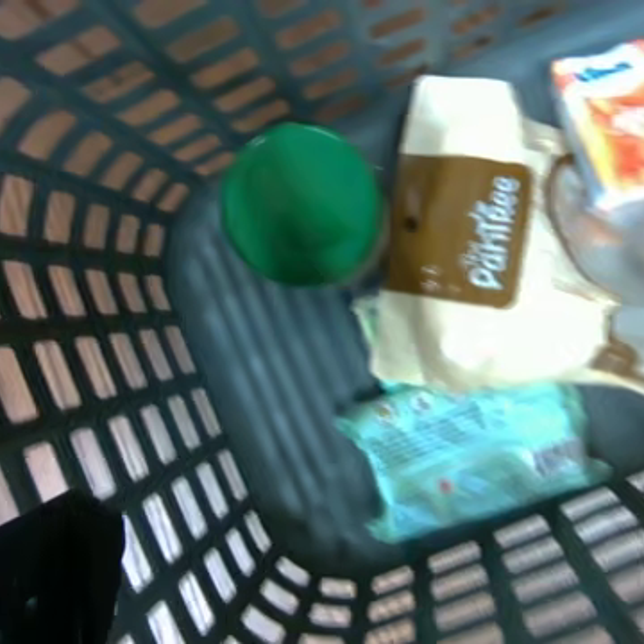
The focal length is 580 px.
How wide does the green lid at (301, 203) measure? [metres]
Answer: 0.065 metres
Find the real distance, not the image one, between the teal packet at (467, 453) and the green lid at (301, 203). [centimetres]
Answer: 14.9 centimetres
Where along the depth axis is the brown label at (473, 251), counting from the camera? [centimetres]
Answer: 27.3 centimetres
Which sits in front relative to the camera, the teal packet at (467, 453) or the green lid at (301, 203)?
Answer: the green lid
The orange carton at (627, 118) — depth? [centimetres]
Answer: 28.2 centimetres
